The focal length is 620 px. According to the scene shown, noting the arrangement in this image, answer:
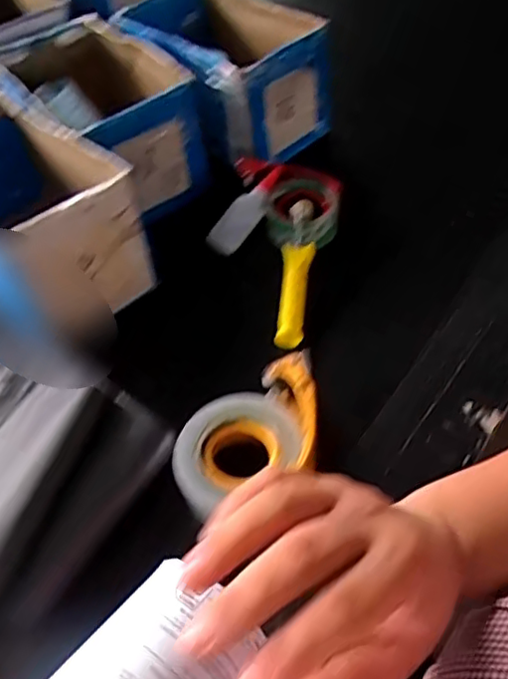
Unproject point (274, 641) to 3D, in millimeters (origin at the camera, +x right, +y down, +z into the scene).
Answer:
(8, 109, 217)

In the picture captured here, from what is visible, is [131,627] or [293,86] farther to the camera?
[293,86]

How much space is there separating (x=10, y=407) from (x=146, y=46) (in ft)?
1.634

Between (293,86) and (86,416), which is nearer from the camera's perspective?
(86,416)

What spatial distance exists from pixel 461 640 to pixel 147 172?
2.178 ft

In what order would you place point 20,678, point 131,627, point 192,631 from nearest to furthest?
point 192,631, point 131,627, point 20,678

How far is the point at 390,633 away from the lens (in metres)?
0.254

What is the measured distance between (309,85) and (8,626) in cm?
73.3

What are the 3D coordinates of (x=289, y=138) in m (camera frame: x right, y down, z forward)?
(0.050, -0.272, 0.881)

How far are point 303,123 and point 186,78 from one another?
0.601 ft

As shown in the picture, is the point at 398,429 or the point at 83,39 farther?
the point at 83,39

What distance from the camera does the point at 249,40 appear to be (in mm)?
937

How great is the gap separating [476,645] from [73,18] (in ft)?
3.051

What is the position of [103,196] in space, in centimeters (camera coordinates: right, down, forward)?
(-15.1, -14.2, 64.7)

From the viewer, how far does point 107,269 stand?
27.31 inches

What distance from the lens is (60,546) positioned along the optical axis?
1.823 ft

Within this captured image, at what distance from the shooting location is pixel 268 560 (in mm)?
230

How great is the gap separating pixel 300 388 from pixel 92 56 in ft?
1.921

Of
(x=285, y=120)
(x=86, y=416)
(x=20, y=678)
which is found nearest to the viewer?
(x=20, y=678)

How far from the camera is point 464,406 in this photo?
63.1 centimetres

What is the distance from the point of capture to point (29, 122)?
0.745 m

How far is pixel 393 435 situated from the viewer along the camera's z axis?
63.7 cm

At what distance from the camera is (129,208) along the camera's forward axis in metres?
0.677
